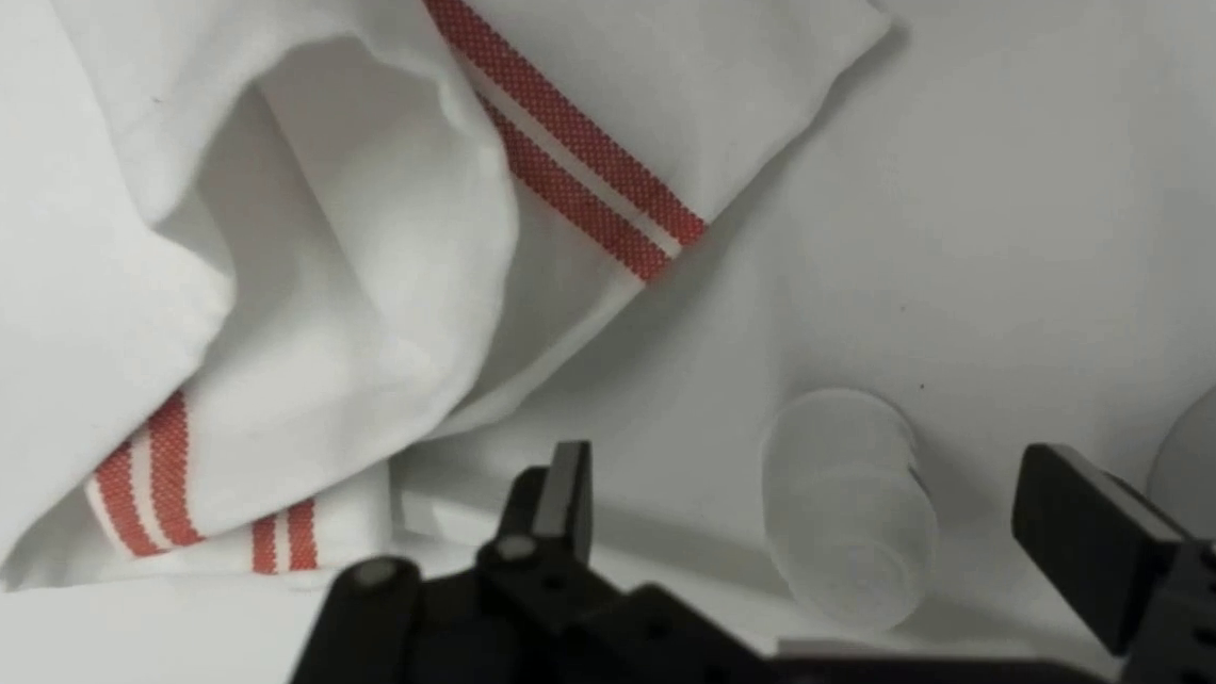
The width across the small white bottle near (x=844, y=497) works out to 37 millimetres.
